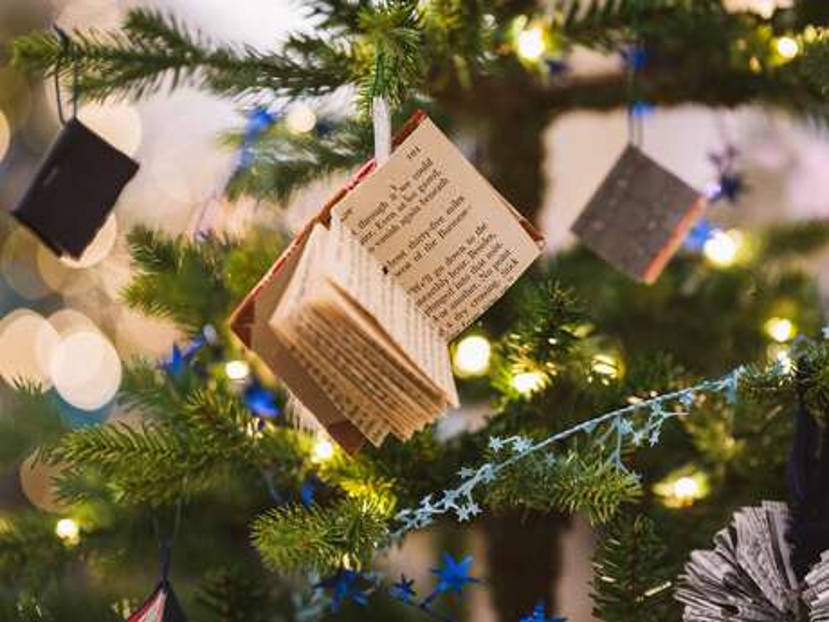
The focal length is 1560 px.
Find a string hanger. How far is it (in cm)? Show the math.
Location: (58, 74)
Endpoints: (58, 26), (65, 123)
Size in the image = sqrt((65 - 58)^2 + (123 - 26)^2) = 97 px
Physical size ≈ 3.4 cm
Depth = focal length * physical size / size in the image = 1560 * 3.4 / 97 = 54.7 cm
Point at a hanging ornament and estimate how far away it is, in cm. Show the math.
Location: (74, 184)
Endpoints: (62, 255), (65, 35)
Size in the image = sqrt((65 - 62)^2 + (255 - 35)^2) = 220 px
Physical size ≈ 7.6 cm
Depth = focal length * physical size / size in the image = 1560 * 7.6 / 220 = 53.9 cm
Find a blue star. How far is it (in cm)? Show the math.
Location: (345, 588)
Endpoints: (316, 585), (364, 590)
Size in the image = sqrt((364 - 316)^2 + (590 - 585)^2) = 48 px
Physical size ≈ 1.7 cm
Depth = focal length * physical size / size in the image = 1560 * 1.7 / 48 = 55.2 cm
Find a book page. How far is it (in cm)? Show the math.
Location: (438, 229)
Endpoints: (386, 163), (496, 300)
Size in the image = sqrt((496 - 386)^2 + (300 - 163)^2) = 176 px
Physical size ≈ 5.2 cm
Depth = focal length * physical size / size in the image = 1560 * 5.2 / 176 = 46.1 cm
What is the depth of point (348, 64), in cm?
52.2
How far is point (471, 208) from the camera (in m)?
0.47
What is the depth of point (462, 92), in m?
0.67
